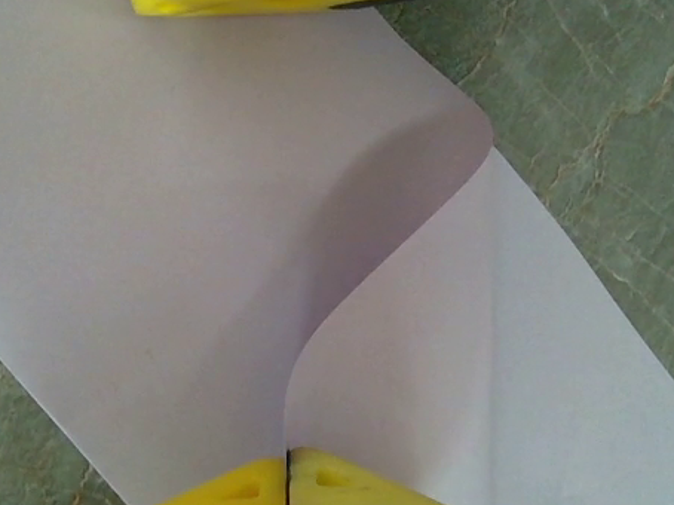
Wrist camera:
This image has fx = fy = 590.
[request] I need to know: is the spot at pixel (367, 33) over 5 cm from the camera? True or false?
[reply] True.
[request] From this vantage point, how far off is the spot at pixel (150, 88), in centimeters? Number only.
[reply] 10.6
[request] distance camera the spot at pixel (509, 253)
Measure in centimeters. Number only.
[reply] 12.2
[request] How much distance separates the camera from the spot at pixel (3, 31), in centimeters? Number only.
[reply] 10.0
[request] Report the point-to-point distance between the spot at pixel (409, 336) and the spot at pixel (3, 31). Measure in centimeters. Number only.
[reply] 9.2
[request] How far from the camera would you say the spot at pixel (409, 336) is, in centimeters? Number only.
[reply] 11.2
